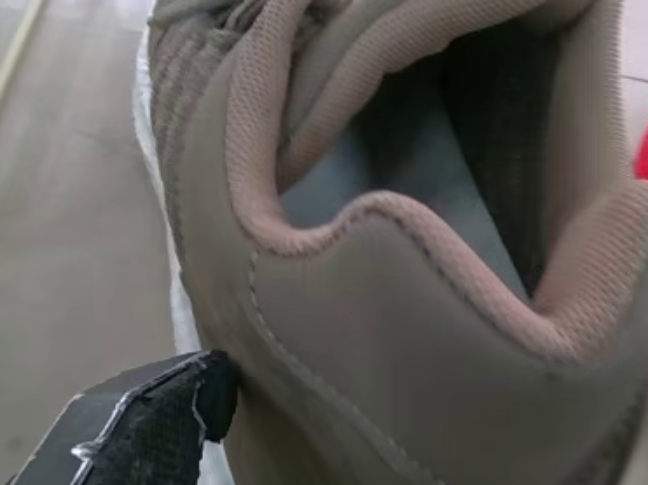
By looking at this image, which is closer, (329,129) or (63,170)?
(329,129)

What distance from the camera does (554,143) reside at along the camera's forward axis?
101 mm

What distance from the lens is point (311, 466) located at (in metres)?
0.09

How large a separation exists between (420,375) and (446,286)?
10 millimetres

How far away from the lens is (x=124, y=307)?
0.619 ft

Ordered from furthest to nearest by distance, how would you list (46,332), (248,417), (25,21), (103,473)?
(25,21), (46,332), (248,417), (103,473)

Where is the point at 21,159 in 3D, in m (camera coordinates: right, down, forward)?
(-0.092, -0.025, 0.224)

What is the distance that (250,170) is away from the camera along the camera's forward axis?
9.2 centimetres

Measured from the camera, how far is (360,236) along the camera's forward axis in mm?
74

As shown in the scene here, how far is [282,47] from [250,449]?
0.06 m

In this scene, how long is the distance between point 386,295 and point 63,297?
0.14m

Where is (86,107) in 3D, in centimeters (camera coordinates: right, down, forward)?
(-7.9, -4.4, 24.3)

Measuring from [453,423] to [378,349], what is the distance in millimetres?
11

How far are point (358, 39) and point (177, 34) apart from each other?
0.158ft

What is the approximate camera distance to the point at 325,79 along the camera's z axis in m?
0.10

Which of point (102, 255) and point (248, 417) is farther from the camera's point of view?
point (102, 255)

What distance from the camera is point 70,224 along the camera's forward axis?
0.21 metres

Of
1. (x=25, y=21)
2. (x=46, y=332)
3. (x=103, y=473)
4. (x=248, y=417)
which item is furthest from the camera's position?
(x=25, y=21)

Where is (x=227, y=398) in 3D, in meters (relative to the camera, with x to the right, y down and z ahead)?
(-0.013, 0.021, 0.093)

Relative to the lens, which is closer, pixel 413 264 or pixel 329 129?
pixel 413 264

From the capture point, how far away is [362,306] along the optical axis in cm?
7.6

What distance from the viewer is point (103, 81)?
0.830ft

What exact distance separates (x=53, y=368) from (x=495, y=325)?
137 mm
